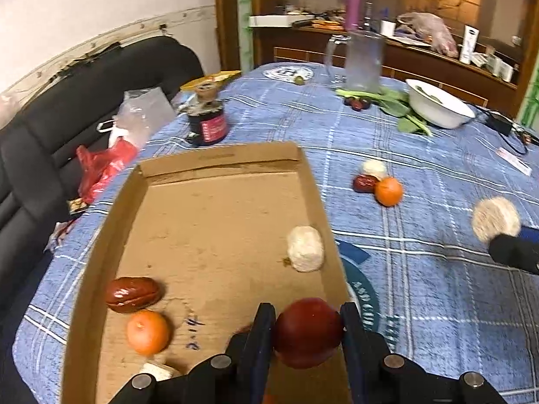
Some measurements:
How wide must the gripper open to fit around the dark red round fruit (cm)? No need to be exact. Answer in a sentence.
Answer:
It's about 3 centimetres across.
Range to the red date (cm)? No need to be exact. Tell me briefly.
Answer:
Approximately 17 centimetres.
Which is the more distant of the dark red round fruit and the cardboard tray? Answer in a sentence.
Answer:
The farther one is the cardboard tray.
